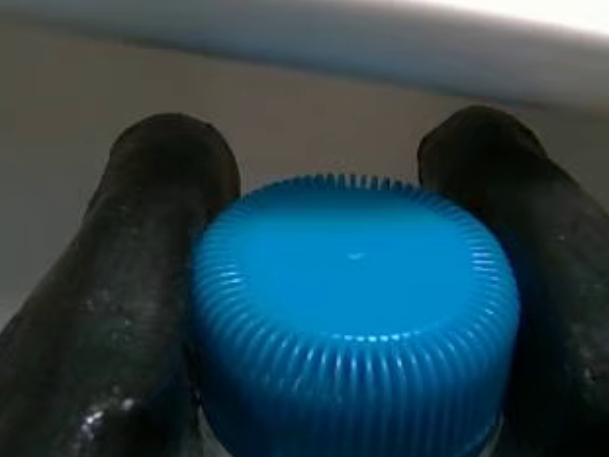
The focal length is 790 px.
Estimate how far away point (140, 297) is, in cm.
6.1
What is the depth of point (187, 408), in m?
0.060
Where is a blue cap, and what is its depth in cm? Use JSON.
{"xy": [355, 303], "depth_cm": 6.2}
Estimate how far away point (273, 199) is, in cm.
7.4
